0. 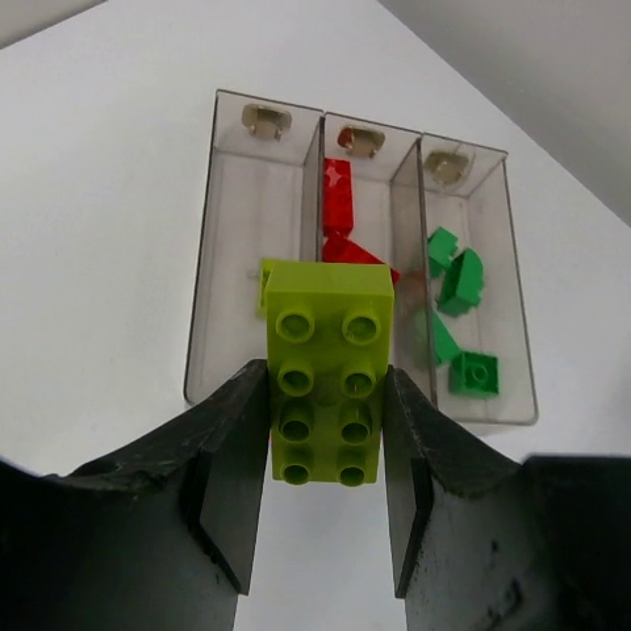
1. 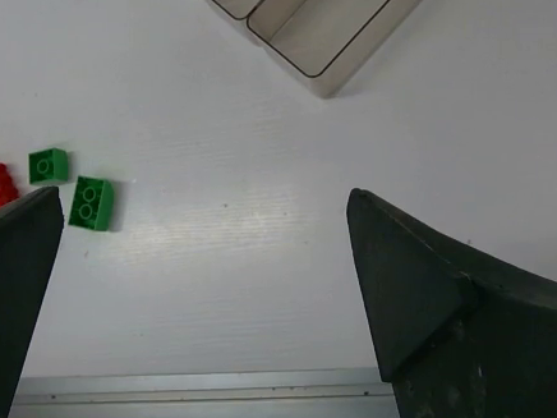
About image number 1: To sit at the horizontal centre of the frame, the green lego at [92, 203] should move right.
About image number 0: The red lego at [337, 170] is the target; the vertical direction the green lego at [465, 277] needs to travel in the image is up.
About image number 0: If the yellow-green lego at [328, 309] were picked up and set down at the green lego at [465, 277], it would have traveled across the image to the right.
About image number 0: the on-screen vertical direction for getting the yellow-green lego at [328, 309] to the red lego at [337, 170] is up
